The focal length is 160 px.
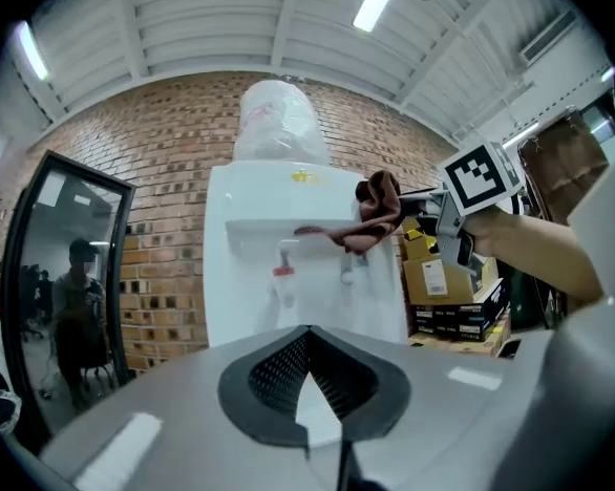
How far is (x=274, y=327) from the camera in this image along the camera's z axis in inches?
7.76

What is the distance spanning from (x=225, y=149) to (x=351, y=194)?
0.746 meters

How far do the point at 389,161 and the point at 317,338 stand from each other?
1.299 metres

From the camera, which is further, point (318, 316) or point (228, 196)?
point (318, 316)

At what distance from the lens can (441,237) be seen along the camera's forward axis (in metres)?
0.173

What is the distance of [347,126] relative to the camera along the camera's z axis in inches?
39.07

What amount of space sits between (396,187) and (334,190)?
0.100 m

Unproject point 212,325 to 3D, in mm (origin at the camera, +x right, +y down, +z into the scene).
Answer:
(-107, 90, 150)

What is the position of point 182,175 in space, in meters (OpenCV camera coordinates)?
(-0.569, -0.320, 0.574)

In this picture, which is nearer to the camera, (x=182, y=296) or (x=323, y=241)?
(x=323, y=241)

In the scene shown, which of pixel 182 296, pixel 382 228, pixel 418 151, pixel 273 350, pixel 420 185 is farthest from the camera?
pixel 418 151

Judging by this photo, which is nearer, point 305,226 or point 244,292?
point 244,292

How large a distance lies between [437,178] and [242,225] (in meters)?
1.788

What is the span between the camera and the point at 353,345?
7.5 cm

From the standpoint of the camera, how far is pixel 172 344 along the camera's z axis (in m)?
0.410

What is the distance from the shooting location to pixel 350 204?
0.823ft

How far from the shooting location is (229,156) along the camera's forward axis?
663 millimetres

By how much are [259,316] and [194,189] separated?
66.4 cm

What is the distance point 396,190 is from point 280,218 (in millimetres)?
185

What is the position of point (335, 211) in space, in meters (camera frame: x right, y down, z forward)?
(0.042, -0.052, 0.237)

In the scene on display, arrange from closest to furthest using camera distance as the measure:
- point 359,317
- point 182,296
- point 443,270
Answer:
point 359,317
point 182,296
point 443,270

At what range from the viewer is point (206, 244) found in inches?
6.72

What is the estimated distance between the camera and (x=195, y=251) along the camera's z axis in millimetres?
525
